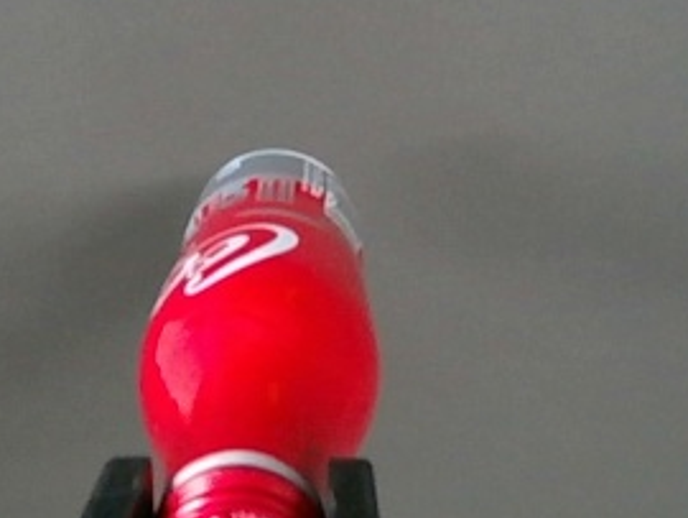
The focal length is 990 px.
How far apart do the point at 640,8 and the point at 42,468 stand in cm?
34.6

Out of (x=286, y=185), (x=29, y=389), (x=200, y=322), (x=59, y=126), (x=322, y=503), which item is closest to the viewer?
(x=322, y=503)

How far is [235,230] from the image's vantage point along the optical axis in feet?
0.704

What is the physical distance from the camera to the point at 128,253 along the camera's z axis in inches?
17.23

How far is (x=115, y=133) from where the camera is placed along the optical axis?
419 millimetres

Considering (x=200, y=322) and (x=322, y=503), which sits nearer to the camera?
(x=322, y=503)

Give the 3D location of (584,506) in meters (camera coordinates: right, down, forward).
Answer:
(0.119, 0.123, 0.509)

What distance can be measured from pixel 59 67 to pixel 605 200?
251 millimetres

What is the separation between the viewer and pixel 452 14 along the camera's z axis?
0.420 meters

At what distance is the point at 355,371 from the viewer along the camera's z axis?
189 mm

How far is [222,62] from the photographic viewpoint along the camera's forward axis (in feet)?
1.361

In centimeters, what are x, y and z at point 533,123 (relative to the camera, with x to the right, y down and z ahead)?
(8.4, -6.1, 44.0)

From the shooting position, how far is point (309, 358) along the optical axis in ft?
0.587

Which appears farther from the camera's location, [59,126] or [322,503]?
[59,126]

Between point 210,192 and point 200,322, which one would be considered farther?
point 210,192

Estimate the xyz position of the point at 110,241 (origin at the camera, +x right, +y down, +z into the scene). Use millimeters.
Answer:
(-104, -8, 435)

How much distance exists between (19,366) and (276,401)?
315 millimetres

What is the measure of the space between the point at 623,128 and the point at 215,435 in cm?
33.3

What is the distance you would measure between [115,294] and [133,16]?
12.5cm

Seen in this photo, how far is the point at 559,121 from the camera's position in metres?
0.442

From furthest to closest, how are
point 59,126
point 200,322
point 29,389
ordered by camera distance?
point 29,389 > point 59,126 > point 200,322

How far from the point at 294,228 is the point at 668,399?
1.092 ft

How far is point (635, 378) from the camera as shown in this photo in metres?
0.489
